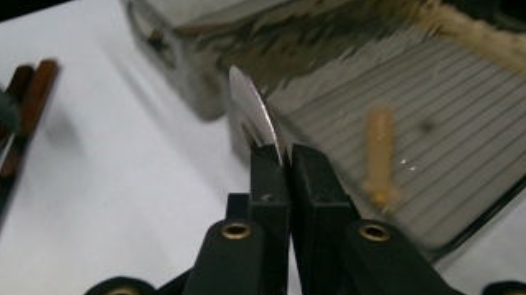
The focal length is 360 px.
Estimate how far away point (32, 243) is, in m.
0.225
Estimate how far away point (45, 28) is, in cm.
40.4
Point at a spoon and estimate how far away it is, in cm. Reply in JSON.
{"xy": [254, 112], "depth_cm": 11.6}
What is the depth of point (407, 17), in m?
0.303
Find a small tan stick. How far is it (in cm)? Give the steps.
Location: (380, 153)
Edge pixels: (366, 158), (393, 158)
Span in pixels = 393 - 366 = 27 px
Physical span: about 1.7 cm
Depth = focal length * physical span / span in pixels = 360 * 1.7 / 27 = 22.7 cm
